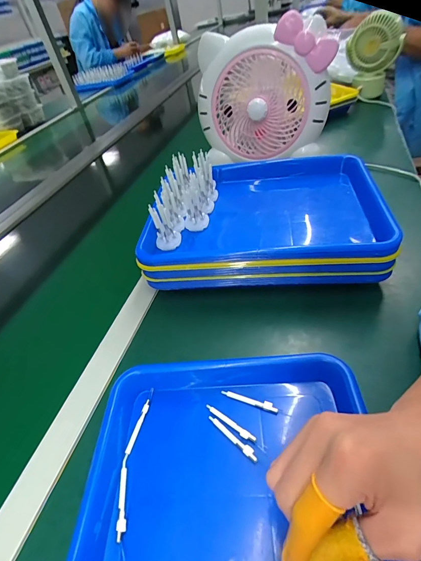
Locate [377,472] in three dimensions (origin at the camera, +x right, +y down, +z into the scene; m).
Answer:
(0.089, 0.103, 0.168)

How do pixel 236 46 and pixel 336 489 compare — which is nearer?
pixel 336 489

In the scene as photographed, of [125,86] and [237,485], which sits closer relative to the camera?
[237,485]

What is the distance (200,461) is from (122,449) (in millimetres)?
78

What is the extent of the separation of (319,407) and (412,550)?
0.15 meters

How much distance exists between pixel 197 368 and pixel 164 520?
13.4cm

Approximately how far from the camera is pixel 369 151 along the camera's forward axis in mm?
676

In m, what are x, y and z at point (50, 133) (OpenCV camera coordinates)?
(-0.610, -0.561, 1.206)

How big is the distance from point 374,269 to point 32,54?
2750 millimetres

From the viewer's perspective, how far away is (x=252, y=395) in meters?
0.33

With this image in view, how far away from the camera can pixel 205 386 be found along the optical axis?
33.9 cm

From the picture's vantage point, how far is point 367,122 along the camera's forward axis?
726 mm

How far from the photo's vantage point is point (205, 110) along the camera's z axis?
1.930 feet

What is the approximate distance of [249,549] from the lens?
0.24 m

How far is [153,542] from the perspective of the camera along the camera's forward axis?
0.25 metres

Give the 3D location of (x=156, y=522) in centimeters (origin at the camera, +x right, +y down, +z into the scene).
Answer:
(-4.5, 20.3, 26.2)

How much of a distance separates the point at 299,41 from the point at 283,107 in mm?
94

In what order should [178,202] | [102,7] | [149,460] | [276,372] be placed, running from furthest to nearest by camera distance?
[102,7] → [178,202] → [276,372] → [149,460]

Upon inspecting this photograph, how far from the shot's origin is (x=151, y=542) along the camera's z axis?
0.25 metres

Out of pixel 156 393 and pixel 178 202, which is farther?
pixel 178 202

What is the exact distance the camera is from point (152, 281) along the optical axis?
428 millimetres

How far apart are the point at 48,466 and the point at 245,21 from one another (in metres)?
1.55

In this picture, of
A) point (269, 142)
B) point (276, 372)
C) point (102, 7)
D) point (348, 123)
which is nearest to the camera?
point (276, 372)
